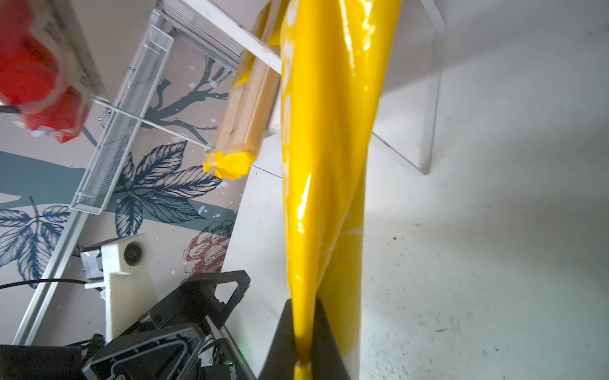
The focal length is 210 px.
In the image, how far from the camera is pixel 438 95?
0.884ft

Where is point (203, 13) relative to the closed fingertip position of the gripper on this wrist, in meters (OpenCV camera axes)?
(-0.053, -0.139, 0.021)

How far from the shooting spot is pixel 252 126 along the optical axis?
0.771ft

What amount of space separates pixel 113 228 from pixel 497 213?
788 mm

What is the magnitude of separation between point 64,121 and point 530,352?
45.3 cm

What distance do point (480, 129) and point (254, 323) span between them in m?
0.481

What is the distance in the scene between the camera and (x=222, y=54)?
711 millimetres

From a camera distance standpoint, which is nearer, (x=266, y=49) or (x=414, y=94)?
(x=266, y=49)

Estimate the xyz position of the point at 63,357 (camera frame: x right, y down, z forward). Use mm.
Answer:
(-223, 149, 199)

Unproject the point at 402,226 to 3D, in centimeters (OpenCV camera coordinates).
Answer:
(11.9, 4.5, 25.6)

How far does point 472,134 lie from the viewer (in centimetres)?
22.6

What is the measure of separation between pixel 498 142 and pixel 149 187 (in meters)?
0.759

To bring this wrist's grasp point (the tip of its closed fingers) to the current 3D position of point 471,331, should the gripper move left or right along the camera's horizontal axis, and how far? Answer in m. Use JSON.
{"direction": "right", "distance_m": 0.146}

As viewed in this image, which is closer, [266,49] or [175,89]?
[266,49]

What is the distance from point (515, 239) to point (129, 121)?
763 millimetres

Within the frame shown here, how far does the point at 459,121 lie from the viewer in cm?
24.0

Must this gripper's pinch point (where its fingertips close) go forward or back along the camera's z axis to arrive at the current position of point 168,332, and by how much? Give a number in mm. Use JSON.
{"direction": "forward", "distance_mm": 66}

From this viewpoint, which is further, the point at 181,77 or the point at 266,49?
the point at 181,77

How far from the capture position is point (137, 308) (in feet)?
0.699

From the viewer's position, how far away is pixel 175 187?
25.80 inches

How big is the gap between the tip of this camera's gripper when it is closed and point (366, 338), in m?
0.211

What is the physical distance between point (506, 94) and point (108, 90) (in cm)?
45.4

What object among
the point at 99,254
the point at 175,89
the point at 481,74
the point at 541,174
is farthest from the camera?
the point at 175,89

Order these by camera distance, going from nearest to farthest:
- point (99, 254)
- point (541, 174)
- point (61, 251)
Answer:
point (541, 174)
point (99, 254)
point (61, 251)

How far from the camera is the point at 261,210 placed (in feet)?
1.853

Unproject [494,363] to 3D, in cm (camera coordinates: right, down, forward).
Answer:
(15.0, 13.0, 16.7)

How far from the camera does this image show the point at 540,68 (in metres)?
0.198
